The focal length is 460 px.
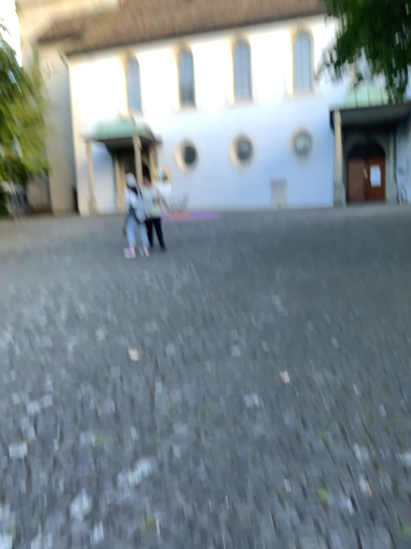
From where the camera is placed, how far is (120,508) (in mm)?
1973

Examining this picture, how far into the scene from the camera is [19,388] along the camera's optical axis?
3.40 metres

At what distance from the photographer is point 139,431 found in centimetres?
262

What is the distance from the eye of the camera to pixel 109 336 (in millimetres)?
4445

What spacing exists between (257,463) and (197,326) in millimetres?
2433

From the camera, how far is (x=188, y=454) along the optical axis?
2.34 meters

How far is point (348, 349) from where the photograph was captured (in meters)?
3.66

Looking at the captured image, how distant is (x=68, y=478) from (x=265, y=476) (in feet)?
3.10

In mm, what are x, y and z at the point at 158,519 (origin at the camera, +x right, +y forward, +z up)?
(-190, 1889, -1028)

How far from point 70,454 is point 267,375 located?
146 centimetres

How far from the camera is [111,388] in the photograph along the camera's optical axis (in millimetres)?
3254

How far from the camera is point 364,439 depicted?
2.34 meters

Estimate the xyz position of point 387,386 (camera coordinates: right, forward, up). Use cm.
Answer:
(117, 293, -75)

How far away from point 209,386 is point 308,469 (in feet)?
3.75

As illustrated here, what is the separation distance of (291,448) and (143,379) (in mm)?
1374

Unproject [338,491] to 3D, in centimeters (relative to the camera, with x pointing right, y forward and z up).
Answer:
(57, 197, -95)

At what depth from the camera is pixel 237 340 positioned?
4.09 meters
